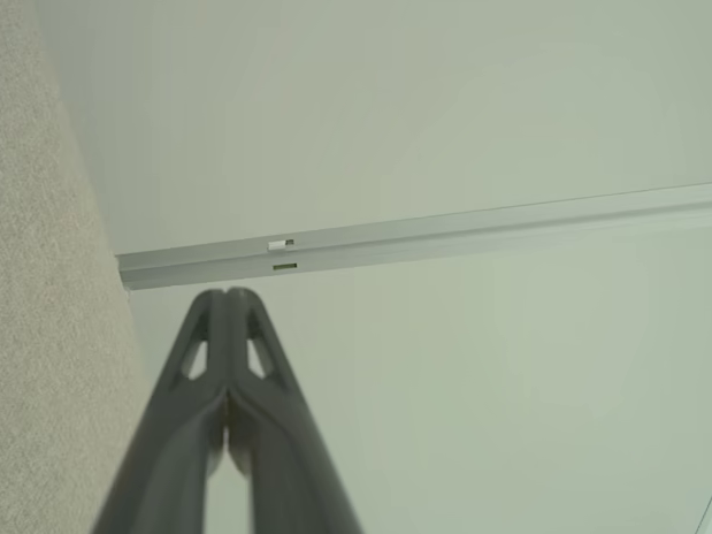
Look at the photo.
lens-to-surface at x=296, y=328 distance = 876 mm
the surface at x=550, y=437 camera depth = 1029 mm
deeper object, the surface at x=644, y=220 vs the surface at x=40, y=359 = The surface at x=644, y=220
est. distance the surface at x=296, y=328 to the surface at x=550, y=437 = 471 mm
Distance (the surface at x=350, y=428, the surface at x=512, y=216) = 453 mm
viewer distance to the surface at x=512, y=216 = 785 mm
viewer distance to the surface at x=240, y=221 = 758 mm
